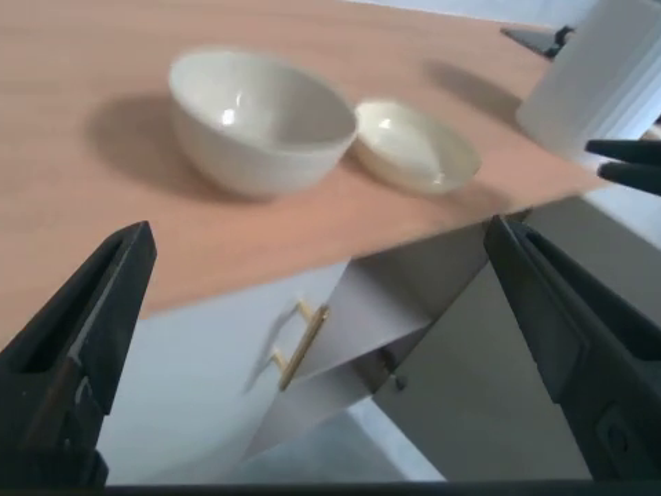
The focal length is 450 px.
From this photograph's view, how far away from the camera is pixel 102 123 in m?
0.305

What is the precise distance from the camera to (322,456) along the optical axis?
37.69 inches

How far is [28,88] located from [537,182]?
0.489 meters

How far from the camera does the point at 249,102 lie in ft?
1.161

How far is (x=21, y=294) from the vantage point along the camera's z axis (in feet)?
0.645

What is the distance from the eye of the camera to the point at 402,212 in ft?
1.197

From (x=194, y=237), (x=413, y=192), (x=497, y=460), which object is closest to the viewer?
(x=194, y=237)

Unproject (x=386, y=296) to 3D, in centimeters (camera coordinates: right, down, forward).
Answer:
(9.4, 8.5, 78.9)

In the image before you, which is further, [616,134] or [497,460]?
[497,460]

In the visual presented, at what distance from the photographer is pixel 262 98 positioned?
354 millimetres

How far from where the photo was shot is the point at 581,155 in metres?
0.579

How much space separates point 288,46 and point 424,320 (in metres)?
0.491

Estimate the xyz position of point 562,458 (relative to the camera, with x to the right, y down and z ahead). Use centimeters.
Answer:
(35.5, 32.4, 71.7)

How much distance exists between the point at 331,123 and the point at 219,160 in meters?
0.104

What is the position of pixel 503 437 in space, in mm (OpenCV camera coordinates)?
(287, 317, 773)

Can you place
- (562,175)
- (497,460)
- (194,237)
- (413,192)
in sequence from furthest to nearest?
1. (497,460)
2. (562,175)
3. (413,192)
4. (194,237)

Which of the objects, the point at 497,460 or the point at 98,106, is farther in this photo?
the point at 497,460

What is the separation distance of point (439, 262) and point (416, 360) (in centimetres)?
19.9

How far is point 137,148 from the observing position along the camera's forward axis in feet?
0.985

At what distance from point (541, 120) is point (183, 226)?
509 mm

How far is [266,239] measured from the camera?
11.24 inches

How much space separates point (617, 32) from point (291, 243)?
468mm

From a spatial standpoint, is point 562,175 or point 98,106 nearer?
point 98,106
